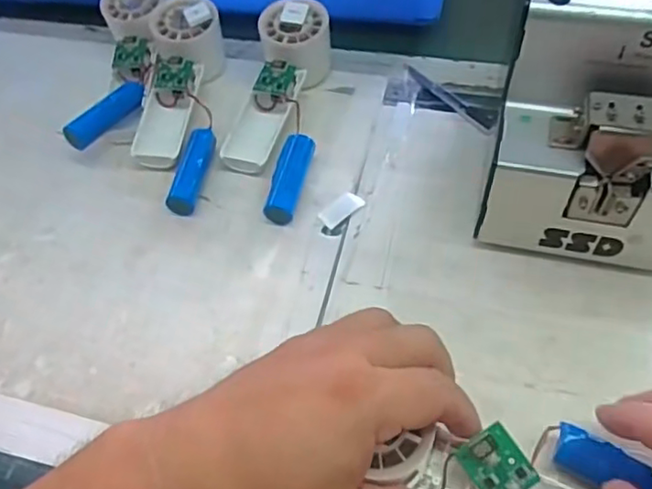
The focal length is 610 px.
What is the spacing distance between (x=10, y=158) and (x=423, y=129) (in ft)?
1.09

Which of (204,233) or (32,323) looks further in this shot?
(204,233)

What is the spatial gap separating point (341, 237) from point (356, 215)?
22 mm

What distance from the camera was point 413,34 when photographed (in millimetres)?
559

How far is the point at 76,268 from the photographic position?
42.3 cm

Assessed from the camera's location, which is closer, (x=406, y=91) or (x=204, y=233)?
(x=204, y=233)

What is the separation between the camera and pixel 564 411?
0.34 m

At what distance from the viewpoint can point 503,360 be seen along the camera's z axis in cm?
36.6

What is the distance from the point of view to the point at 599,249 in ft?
1.27

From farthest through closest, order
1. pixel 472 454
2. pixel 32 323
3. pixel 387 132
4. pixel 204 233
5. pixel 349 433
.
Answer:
pixel 387 132, pixel 204 233, pixel 32 323, pixel 472 454, pixel 349 433

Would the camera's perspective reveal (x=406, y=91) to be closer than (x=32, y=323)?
No

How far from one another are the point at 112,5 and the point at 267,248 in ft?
0.89

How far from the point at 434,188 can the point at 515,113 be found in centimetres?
9.3

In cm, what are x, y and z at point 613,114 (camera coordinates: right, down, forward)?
(15.8, -7.1, 33.9)

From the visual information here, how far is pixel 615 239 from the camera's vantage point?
1.241 ft

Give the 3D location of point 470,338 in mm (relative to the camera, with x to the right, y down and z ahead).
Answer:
(89, 58, 377)

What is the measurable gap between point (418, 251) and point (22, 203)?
30.0 cm

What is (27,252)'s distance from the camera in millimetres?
431

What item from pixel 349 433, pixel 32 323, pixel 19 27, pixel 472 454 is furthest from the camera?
pixel 19 27

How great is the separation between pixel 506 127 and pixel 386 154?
0.12 meters

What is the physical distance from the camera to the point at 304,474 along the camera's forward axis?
236 millimetres

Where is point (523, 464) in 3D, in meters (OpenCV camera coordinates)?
(0.093, 0.104, 0.285)

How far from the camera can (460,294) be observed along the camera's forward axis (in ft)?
1.30
